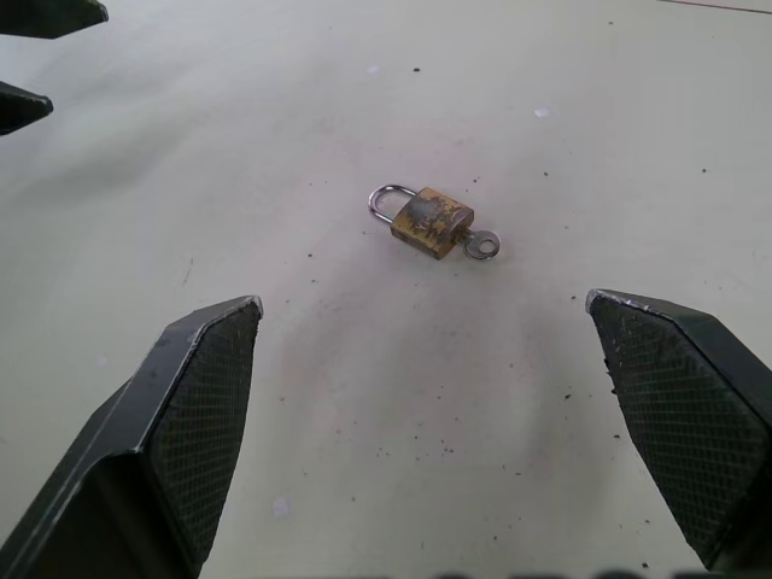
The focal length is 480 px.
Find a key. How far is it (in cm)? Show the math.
Location: (479, 245)
Edges: (463, 245), (499, 245)
Apparent size = 499 − 463 = 36 px
Real size ≈ 1.2 cm
Depth = focal length × real size / apparent size = 480 × 1.2 / 36 = 16.0 cm
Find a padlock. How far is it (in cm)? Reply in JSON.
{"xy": [427, 220], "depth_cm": 16.5}
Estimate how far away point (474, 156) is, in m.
0.189
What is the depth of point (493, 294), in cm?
15.5
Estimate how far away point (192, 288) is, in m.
0.181
